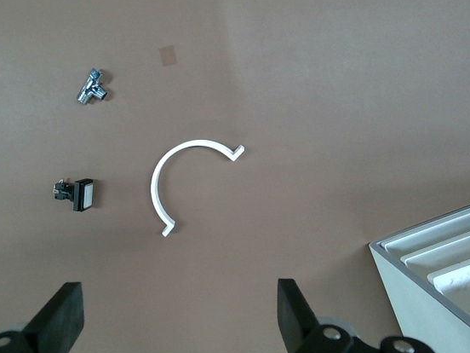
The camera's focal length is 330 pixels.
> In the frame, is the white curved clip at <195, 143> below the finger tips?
No.
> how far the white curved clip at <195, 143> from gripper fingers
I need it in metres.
About 0.392 metres.
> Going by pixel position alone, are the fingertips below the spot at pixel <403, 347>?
No.
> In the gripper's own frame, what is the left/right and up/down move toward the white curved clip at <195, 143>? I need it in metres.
Left 0.002 metres, then up 0.059 metres.
